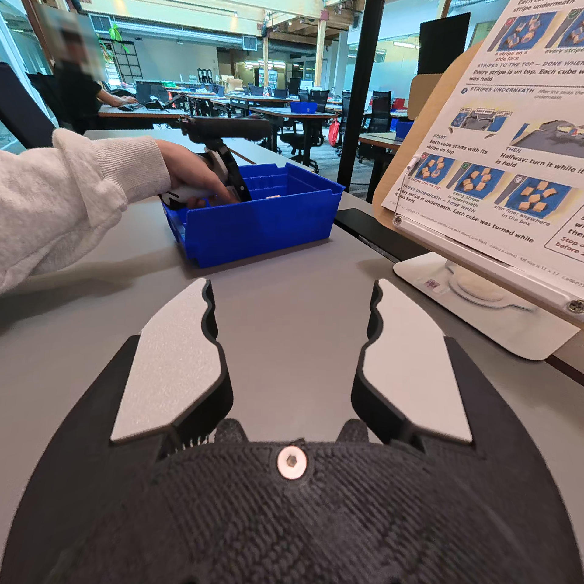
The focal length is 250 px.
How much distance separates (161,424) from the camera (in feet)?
0.20

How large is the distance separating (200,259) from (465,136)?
387 millimetres

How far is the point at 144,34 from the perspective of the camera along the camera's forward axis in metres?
5.00

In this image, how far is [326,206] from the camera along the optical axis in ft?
1.47

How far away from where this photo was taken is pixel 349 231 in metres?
0.56

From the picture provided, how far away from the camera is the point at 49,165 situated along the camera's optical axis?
259 mm

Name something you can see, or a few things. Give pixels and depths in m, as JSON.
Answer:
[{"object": "white sleeve", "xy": [63, 202], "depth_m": 0.271}, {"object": "bin", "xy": [259, 224], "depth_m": 0.398}, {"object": "wooden stand", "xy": [431, 108], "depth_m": 0.326}]

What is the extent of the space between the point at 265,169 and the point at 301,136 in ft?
11.41

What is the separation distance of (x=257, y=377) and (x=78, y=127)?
338.2cm

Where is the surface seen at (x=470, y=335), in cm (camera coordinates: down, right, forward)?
(5.6, 23.1, 31.7)

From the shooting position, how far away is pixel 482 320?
0.33 meters

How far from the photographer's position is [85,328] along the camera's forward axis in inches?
11.59

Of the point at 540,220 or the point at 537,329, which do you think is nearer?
the point at 540,220

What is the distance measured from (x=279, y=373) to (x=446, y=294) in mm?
286

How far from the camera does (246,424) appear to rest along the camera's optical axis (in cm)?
21.7

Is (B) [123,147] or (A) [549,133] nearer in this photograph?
(A) [549,133]

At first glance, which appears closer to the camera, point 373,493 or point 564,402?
point 373,493

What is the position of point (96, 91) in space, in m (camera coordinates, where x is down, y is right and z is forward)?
(-1.795, -1.743, 2.189)
